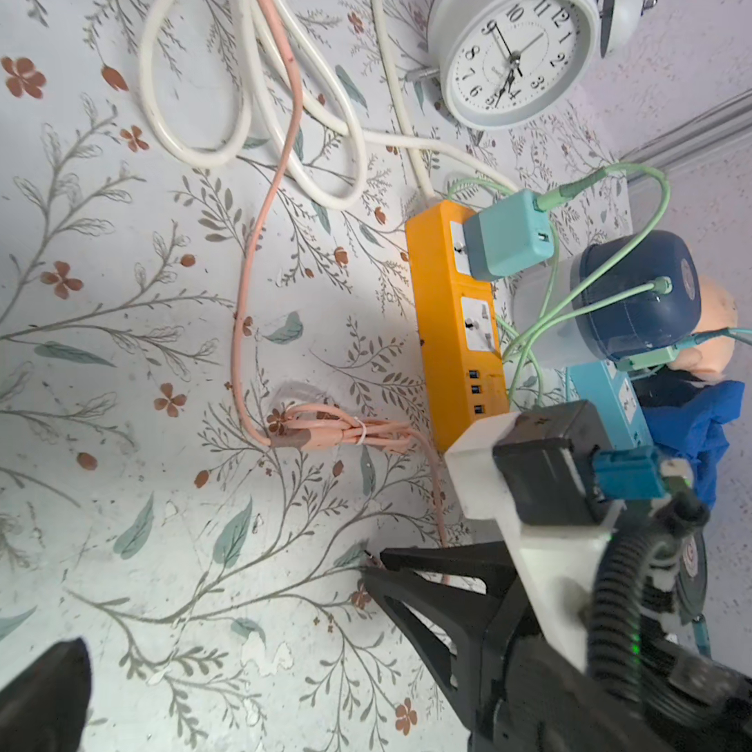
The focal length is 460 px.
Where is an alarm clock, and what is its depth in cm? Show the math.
Location: (516, 45)
Endpoints: (436, 60), (590, 60)
Size in the image = 590 - 436 = 154 px
Actual size ≈ 10.4 cm
Depth = focal length · actual size / size in the image = 460 · 10.4 / 154 = 31.1 cm
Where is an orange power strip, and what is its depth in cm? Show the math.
Location: (456, 304)
Endpoints: (418, 330), (494, 320)
Size in the image = √((494 - 418)² + (330 - 320)²) = 77 px
Actual size ≈ 5.4 cm
Depth = focal length · actual size / size in the image = 460 · 5.4 / 77 = 32.3 cm
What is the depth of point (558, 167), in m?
0.50
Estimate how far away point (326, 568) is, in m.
0.24
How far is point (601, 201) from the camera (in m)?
0.56
